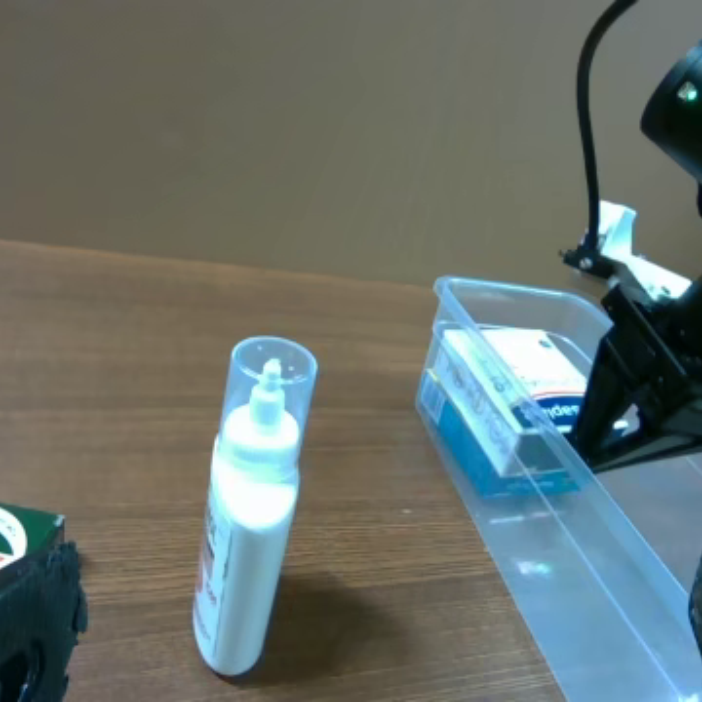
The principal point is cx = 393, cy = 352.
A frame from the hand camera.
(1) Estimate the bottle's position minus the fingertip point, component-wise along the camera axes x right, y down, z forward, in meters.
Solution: -0.046, 0.012, 0.119
